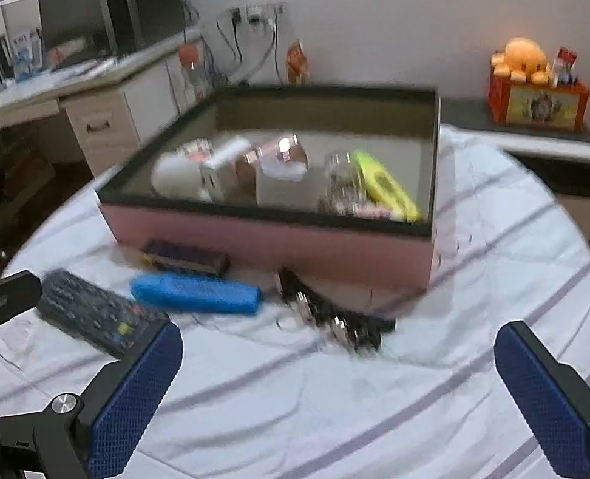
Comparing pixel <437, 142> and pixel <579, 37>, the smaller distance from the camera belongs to pixel <437, 142>.
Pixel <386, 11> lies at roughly 109.2cm from the camera.
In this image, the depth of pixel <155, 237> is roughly 30.2cm.
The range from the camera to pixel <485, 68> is 111.3cm.
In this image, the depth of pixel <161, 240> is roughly 30.2cm.
